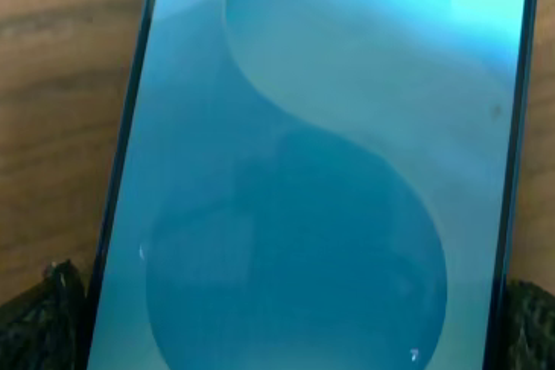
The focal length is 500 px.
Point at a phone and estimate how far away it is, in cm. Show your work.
Location: (306, 241)
Endpoints: (124, 113), (517, 156)
Span in pixels = sqrt((517 - 124)^2 + (156 - 113)^2) = 395 px
True span: about 7.1 cm
Depth = focal length * true span / span in pixels = 500 * 7.1 / 395 = 9.0 cm
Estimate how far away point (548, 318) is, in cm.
8.0
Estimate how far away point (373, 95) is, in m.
0.087
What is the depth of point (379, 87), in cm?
8.7
